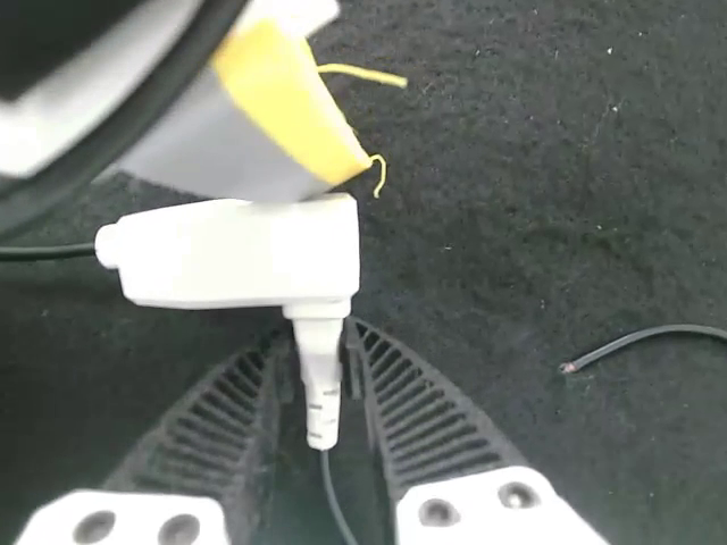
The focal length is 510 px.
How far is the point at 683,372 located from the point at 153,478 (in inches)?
6.53

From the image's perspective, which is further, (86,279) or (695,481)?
(695,481)

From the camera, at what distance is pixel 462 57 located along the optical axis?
178 millimetres

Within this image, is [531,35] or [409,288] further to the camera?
[531,35]

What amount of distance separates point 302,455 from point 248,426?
5.7 centimetres

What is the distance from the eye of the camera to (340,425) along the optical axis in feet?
0.483

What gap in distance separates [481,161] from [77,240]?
125 mm

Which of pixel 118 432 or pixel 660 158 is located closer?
pixel 118 432

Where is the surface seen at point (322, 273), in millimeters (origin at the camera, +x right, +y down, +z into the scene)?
(-7, 2, 109)

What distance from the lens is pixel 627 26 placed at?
0.195 metres

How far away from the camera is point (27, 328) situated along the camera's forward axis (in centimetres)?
13.8

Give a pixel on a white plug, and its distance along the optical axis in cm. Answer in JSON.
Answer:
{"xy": [233, 267], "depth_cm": 10.8}

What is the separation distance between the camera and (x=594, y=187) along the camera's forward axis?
0.178 m

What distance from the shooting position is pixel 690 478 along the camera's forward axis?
0.537ft

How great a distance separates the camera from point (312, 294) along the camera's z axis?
0.110 m

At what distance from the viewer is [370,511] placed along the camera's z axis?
144mm

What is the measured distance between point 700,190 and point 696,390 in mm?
71

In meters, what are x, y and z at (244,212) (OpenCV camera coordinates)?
(-0.023, -0.011, 0.107)
